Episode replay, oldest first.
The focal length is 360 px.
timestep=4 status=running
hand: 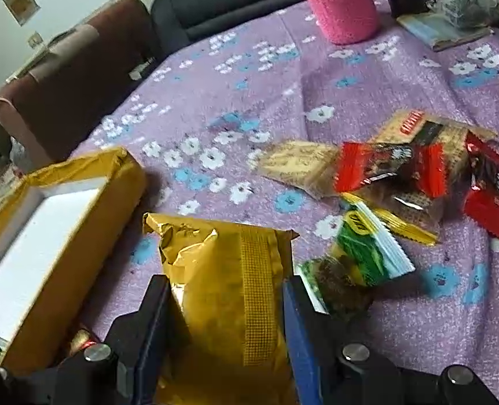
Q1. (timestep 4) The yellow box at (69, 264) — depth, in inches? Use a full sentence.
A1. Relative to the camera, the yellow box at (69, 264) sits at a depth of 9.7 inches.

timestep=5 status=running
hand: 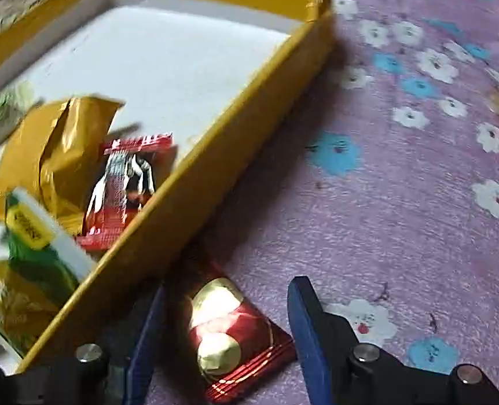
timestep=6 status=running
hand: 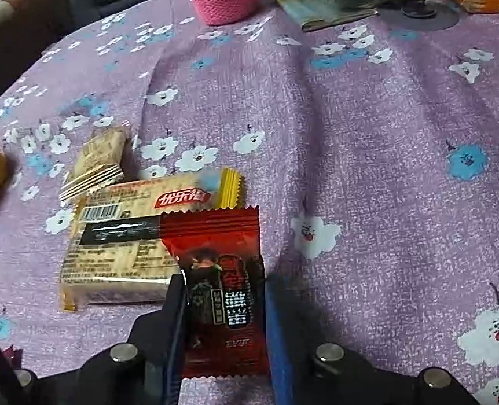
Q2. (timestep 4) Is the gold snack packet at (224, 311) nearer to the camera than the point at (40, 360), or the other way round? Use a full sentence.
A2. Looking at the point at (40, 360) and the gold snack packet at (224, 311), the camera sits closer to the gold snack packet at (224, 311).

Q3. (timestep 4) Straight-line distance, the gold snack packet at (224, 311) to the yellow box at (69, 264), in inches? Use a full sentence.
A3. From the gold snack packet at (224, 311) to the yellow box at (69, 264) it is 7.6 inches.

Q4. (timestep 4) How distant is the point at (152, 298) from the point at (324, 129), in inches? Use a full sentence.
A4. The segment joining the point at (324, 129) and the point at (152, 298) has a length of 8.8 inches.

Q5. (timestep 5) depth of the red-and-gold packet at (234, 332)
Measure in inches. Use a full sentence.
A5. The red-and-gold packet at (234, 332) has a depth from the camera of 4.5 inches.

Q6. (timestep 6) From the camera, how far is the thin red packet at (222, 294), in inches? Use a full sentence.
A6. The depth of the thin red packet at (222, 294) is 4.4 inches.

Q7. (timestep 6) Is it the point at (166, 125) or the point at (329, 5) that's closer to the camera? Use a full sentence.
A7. Between the point at (166, 125) and the point at (329, 5), the one closer to the camera is the point at (166, 125).

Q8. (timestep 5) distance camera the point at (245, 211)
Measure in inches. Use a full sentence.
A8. Looking through the camera, the point at (245, 211) is about 6.1 inches away.

